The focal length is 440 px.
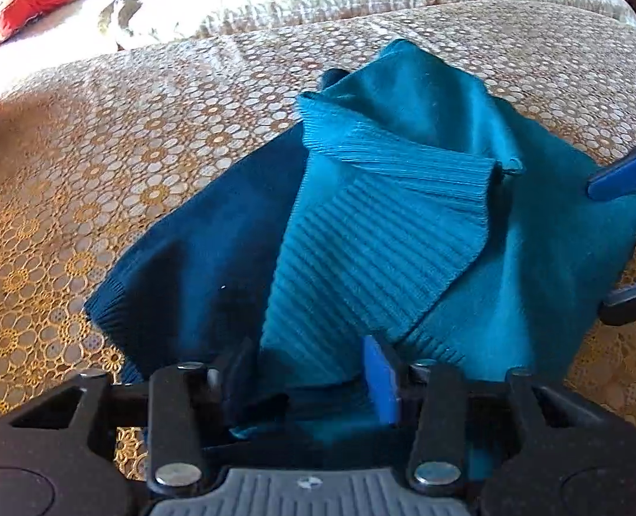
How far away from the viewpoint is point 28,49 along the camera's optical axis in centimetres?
66.2

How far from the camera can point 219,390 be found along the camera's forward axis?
0.100 meters

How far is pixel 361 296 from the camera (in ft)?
0.519

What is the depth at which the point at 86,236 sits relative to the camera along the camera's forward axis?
0.250m

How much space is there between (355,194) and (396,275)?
41 millimetres

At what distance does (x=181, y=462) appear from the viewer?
6.4cm

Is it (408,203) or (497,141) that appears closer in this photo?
(408,203)

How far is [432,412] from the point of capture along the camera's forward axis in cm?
8.1

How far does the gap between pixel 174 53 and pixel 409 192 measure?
374mm

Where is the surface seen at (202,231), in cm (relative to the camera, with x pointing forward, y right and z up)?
(20.5, -5.5, 1.2)

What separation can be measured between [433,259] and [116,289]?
0.126 meters

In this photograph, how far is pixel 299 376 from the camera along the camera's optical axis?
147 mm

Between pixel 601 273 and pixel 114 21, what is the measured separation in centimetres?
86.2

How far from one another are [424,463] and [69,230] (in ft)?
0.870

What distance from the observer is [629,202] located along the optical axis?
0.180 m

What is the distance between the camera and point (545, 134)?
0.216m

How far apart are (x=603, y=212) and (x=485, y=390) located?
0.142 m

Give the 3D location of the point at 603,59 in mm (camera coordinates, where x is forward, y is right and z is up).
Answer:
(404, 340, 229)

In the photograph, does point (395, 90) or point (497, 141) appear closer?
point (497, 141)

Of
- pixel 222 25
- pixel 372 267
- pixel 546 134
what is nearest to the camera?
pixel 372 267

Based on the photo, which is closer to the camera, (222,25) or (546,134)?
(546,134)

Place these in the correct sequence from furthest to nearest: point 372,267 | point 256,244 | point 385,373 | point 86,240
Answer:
point 86,240, point 256,244, point 372,267, point 385,373

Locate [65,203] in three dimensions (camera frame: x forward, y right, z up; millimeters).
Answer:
(272, -177, 37)
